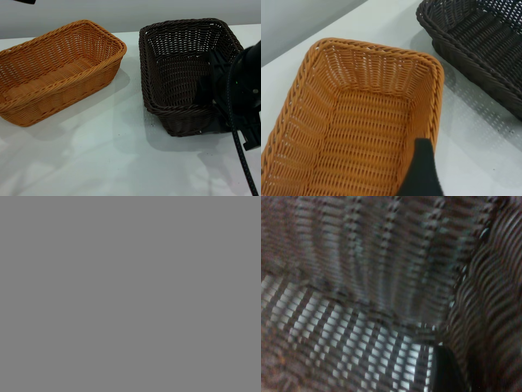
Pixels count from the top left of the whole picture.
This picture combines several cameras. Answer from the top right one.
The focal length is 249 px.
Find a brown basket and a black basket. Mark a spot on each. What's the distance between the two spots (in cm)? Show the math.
Brown basket: at (363, 130), depth ≈ 38.1 cm
Black basket: at (481, 45), depth ≈ 45.2 cm
Offset across the image ≈ 25.1 cm
Depth offset = 45.2 - 38.1 = 7.1 cm
Distance = √(offset across the image² + depth offset²) = √(25.1² + 7.1²) = 26.1 cm
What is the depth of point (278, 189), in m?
0.308
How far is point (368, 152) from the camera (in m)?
0.366
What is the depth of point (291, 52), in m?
0.456
